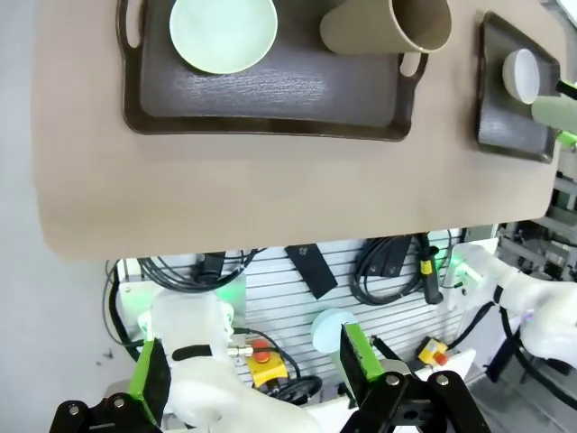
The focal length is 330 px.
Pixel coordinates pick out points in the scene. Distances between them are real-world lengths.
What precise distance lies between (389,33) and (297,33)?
0.151m

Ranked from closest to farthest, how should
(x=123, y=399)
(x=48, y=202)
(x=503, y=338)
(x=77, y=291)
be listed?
(x=123, y=399), (x=48, y=202), (x=77, y=291), (x=503, y=338)

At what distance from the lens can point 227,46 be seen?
0.322 meters

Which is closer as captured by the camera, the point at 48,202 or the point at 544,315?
the point at 48,202

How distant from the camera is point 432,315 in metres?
0.906

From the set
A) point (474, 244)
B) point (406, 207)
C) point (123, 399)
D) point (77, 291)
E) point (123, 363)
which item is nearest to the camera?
point (123, 399)

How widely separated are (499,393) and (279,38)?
3.994 metres

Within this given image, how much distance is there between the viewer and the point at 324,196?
18.42 inches

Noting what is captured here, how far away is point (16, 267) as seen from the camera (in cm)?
109.4

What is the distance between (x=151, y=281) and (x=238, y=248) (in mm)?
209

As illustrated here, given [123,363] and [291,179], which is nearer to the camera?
[291,179]

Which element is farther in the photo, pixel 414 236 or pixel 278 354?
pixel 414 236

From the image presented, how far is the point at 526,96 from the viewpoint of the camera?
1.640 ft

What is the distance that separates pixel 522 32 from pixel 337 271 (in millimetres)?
720

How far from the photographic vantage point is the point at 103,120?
332 mm

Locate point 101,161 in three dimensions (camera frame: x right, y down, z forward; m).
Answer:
(-0.215, -0.074, 0.347)

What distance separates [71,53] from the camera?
0.289 metres

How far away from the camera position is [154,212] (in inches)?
15.47

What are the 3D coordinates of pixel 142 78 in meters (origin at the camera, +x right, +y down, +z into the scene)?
(-0.159, -0.167, 0.330)

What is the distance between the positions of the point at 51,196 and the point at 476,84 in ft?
2.326

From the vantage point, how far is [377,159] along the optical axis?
47.8 centimetres

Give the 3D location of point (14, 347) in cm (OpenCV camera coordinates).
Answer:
(-135.6, 63.6, 118.0)

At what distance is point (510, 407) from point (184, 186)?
3927 millimetres
